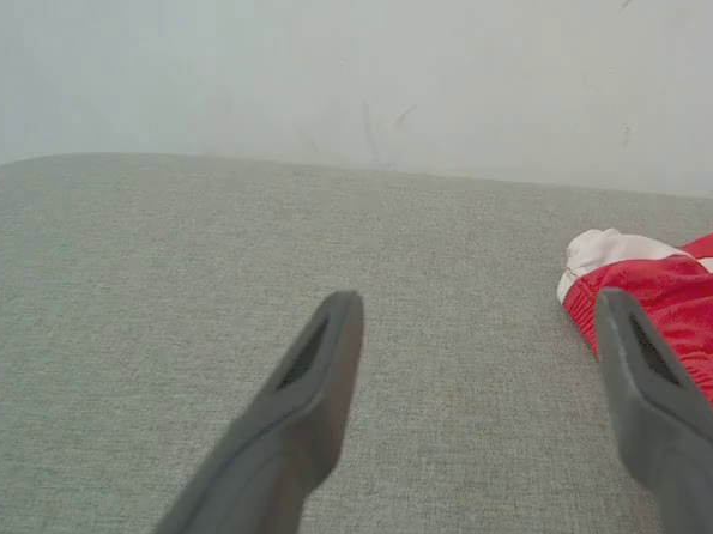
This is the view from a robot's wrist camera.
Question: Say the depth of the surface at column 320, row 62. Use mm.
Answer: About 597 mm.

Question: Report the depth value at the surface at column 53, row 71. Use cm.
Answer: About 66.1 cm.

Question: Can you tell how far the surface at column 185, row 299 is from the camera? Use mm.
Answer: About 322 mm.

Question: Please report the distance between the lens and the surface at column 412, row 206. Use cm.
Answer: About 41.2 cm.

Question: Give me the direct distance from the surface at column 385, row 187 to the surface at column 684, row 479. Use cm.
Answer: About 39.5 cm.

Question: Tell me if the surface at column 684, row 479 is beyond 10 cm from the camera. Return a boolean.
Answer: False

